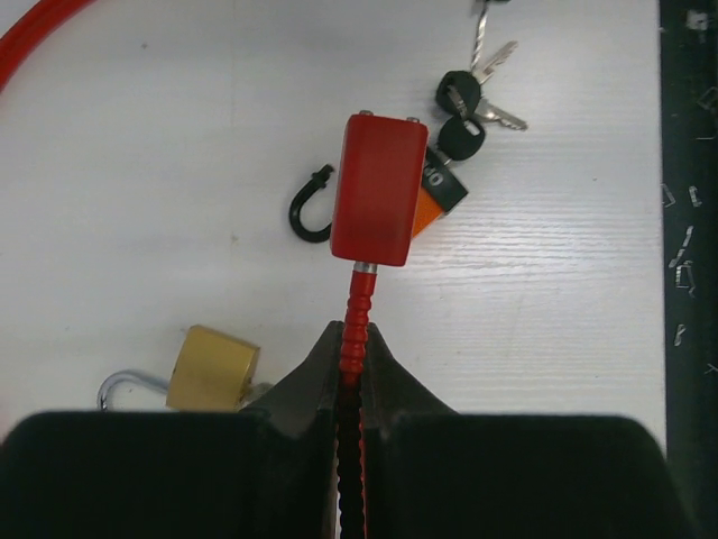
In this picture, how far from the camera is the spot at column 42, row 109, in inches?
10.4 in
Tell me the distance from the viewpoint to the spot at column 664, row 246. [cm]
24.8 cm
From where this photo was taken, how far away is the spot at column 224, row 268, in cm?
25.2 cm
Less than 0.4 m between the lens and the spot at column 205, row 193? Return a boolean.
True
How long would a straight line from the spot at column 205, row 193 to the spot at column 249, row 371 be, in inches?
4.2 in
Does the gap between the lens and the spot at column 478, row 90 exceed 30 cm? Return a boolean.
False
